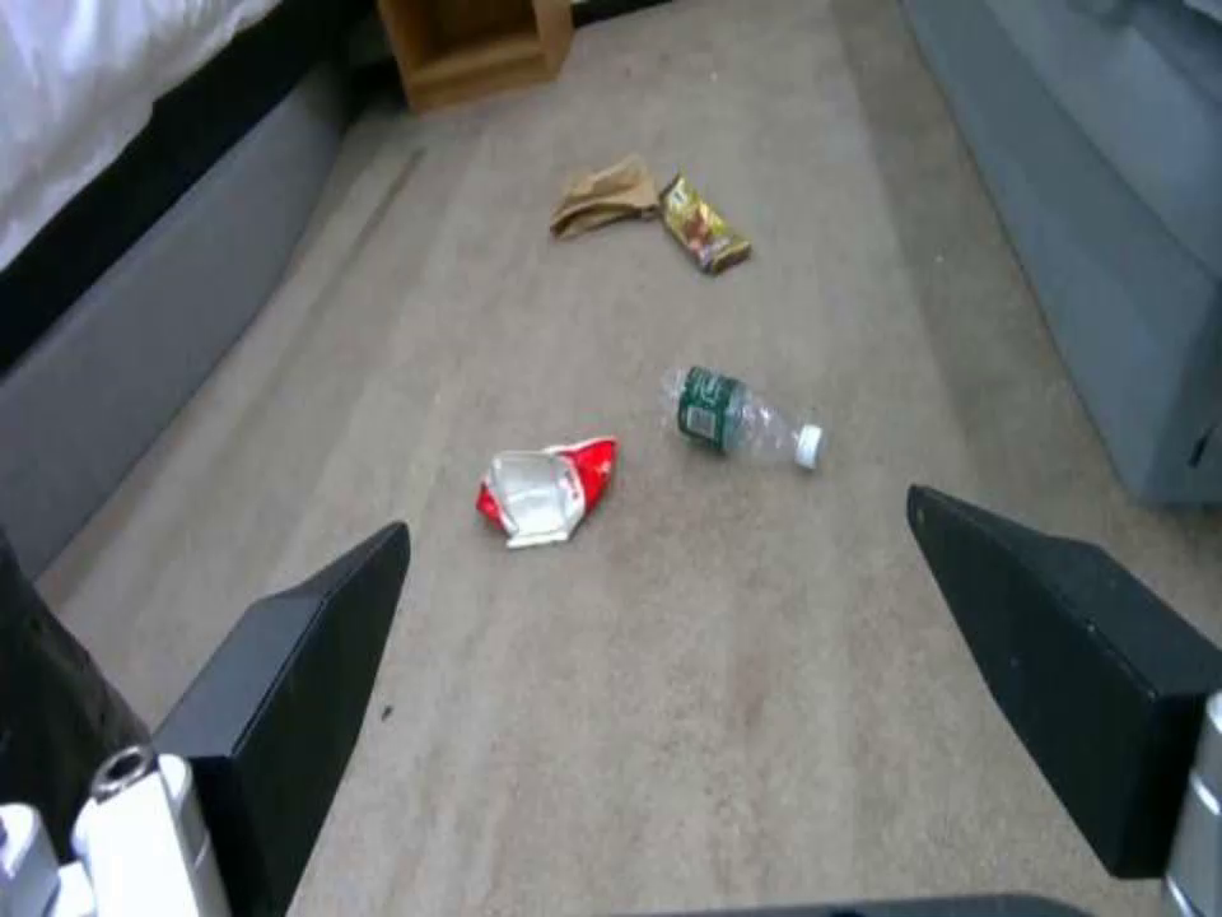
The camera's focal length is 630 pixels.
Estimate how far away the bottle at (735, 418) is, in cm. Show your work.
Physical span ≈ 17.8 cm
Opposite edges: (663, 386), (816, 455)
Apparent span = sqrt((816 - 663)^2 + (455 - 386)^2) = 168 px
Distance from the camera = focal length * physical span / apparent span = 630 * 17.8 / 168 = 66.8 cm
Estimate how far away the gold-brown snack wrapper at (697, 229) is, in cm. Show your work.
Physical span ≈ 7.2 cm
Opposite edges: (682, 245), (716, 211)
Apparent span = sqrt((716 - 682)^2 + (245 - 211)^2) = 48 px
Distance from the camera = focal length * physical span / apparent span = 630 * 7.2 / 48 = 94.5 cm
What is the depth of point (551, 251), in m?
1.059
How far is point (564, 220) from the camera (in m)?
1.075
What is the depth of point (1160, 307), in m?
0.471
